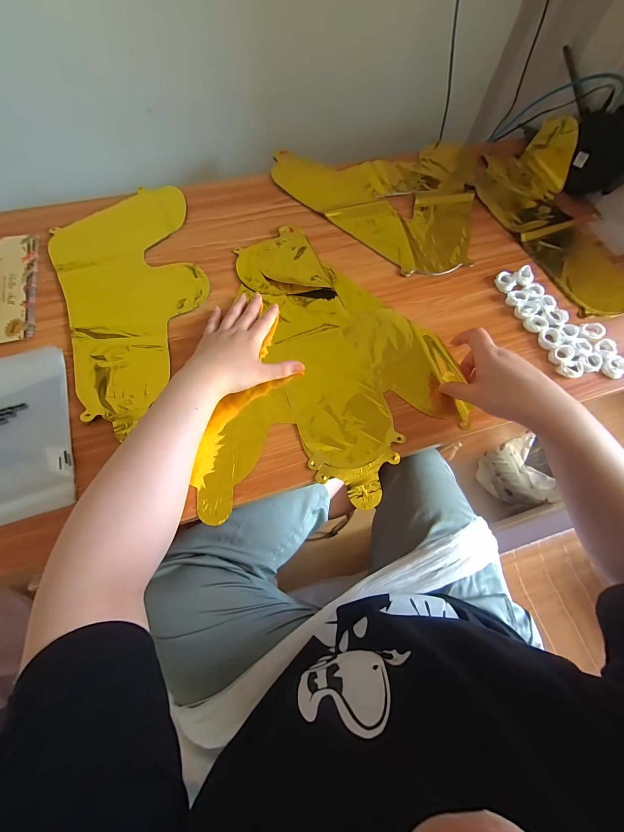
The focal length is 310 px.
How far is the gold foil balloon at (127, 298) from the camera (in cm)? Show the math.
Edges: (80, 220), (122, 440)
True size ≈ 31.8 cm
Size in the image = √((122 - 80)² + (440 - 220)²) = 224 px
Distance = focal length · true size / size in the image = 310 · 31.8 / 224 = 44.0 cm
